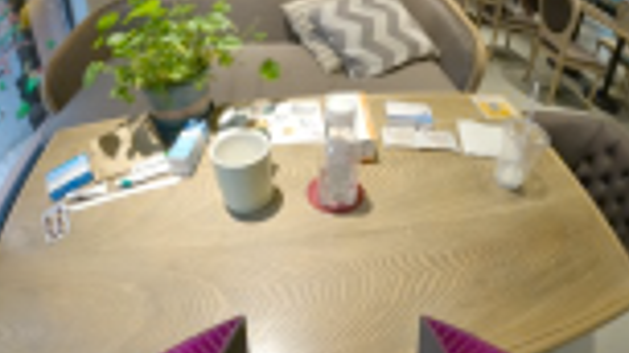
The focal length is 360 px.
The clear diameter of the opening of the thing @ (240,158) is 77 mm.
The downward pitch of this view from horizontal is 43°.
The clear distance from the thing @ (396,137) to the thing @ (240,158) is 235 mm.
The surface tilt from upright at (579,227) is 90°.
